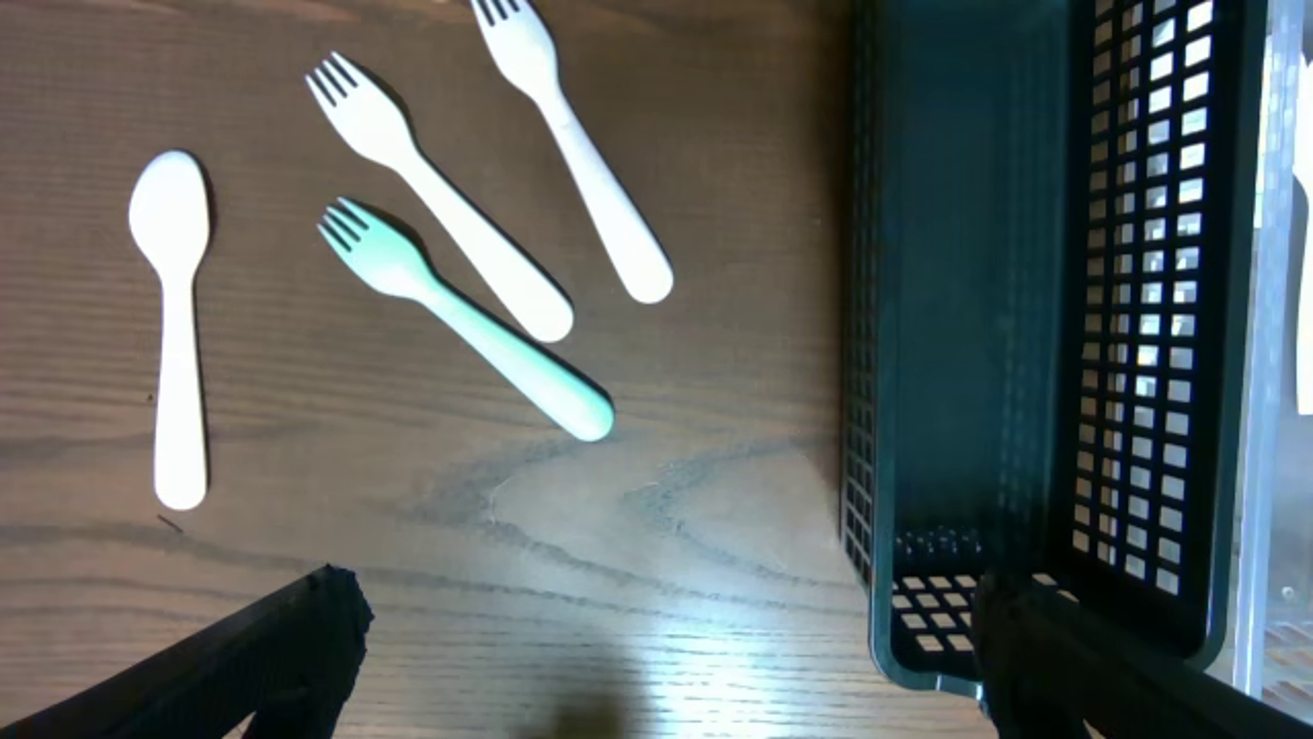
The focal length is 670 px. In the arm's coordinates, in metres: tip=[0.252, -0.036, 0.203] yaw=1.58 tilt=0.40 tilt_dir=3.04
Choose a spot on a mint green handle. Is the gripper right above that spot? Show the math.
Mint green handle: at (577, 407)
Going straight down, the gripper lands at: (637, 414)
Offset right in the picture ≈ -0.027 m
Offset up in the picture ≈ 0.003 m
Picture right, in the arm's axes = (cos(yaw), sin(yaw)) = (cos(1.58), sin(1.58)) = (-0.009, 1.000)
Picture up, in the arm's axes = (-sin(yaw), cos(yaw)) = (-1.000, -0.009)
Move = offset right × picture right + offset up × picture up = -0.027 × (-0.009, 1.000) + 0.003 × (-1.000, -0.009) = (-0.003, -0.027) m
New position = tip + move = (0.252, -0.036) + (-0.003, -0.027) = (0.249, -0.063) m
Distance to move = √((-0.003)² + (-0.027)²) = 0.027 m
Lined up (within 0.02 m)? 0.027 ≥ 0.02, so no
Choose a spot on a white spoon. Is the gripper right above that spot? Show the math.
White spoon: at (167, 208)
Going straight down, the gripper lands at: (637, 414)
Offset right in the picture ≈ -0.209 m
Offset up in the picture ≈ 0.090 m
Picture right, in the arm's axes = (cos(yaw), sin(yaw)) = (cos(1.58), sin(1.58)) = (-0.009, 1.000)
Picture up, in the arm's axes = (-sin(yaw), cos(yaw)) = (-1.000, -0.009)
Move = offset right × picture right + offset up × picture up = -0.209 × (-0.009, 1.000) + 0.090 × (-1.000, -0.009) = (-0.088, -0.210) m
New position = tip + move = (0.252, -0.036) + (-0.088, -0.210) = (0.164, -0.246) m
Distance to move = √((-0.088)² + (-0.210)²) = 0.228 m
Lined up (within 0.02 m)? 0.228 ≥ 0.02, so no
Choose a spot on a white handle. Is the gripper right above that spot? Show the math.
White handle: at (513, 276)
Going straight down, the gripper lands at: (637, 414)
Offset right in the picture ≈ -0.056 m
Offset up in the picture ≈ 0.063 m
Picture right, in the arm's axes = (cos(yaw), sin(yaw)) = (cos(1.58), sin(1.58)) = (-0.009, 1.000)
Picture up, in the arm's axes = (-sin(yaw), cos(yaw)) = (-1.000, -0.009)
Move = offset right × picture right + offset up × picture up = -0.056 × (-0.009, 1.000) + 0.063 × (-1.000, -0.009) = (-0.062, -0.057) m
New position = tip + move = (0.252, -0.036) + (-0.062, -0.057) = (0.190, -0.093) m
Distance to move = √((-0.062)² + (-0.057)²) = 0.084 m
Lined up (within 0.02 m)? 0.084 ≥ 0.02, so no
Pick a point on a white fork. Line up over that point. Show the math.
White fork: at (362, 111)
Going straight down, the gripper lands at: (637, 414)
Offset right in the picture ≈ -0.121 m
Offset up in the picture ≈ 0.132 m
Picture right, in the arm's axes = (cos(yaw), sin(yaw)) = (cos(1.58), sin(1.58)) = (-0.009, 1.000)
Picture up, in the arm's axes = (-sin(yaw), cos(yaw)) = (-1.000, -0.009)
Move = offset right × picture right + offset up × picture up = -0.121 × (-0.009, 1.000) + 0.132 × (-1.000, -0.009) = (-0.131, -0.122) m
New position = tip + move = (0.252, -0.036) + (-0.131, -0.122) = (0.121, -0.158) m
Distance to move = √((-0.131)² + (-0.122)²) = 0.179 m
Lined up before the move (within 0.02 m)? 0.179 ≥ 0.02, so no
